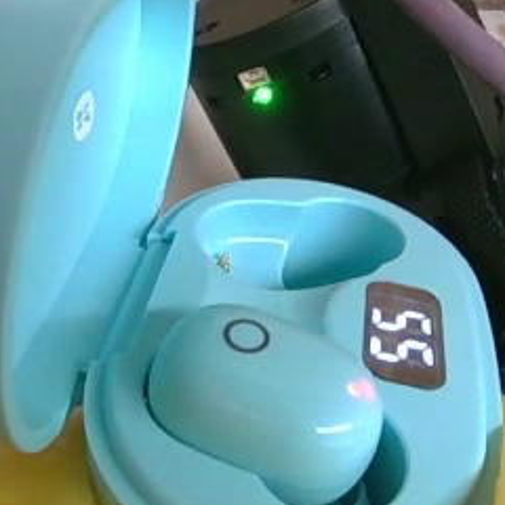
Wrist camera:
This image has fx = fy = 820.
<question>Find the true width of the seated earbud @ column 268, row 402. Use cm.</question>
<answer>1.3 centimetres.</answer>
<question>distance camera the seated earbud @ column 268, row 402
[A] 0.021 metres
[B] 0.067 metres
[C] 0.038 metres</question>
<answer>[B]</answer>
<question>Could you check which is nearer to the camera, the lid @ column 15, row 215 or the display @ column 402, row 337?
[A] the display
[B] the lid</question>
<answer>[B]</answer>
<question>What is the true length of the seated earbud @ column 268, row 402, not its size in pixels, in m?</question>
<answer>0.020 metres.</answer>
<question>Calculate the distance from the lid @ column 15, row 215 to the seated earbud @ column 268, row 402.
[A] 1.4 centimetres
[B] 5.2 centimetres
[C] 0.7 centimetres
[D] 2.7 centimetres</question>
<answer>[D]</answer>
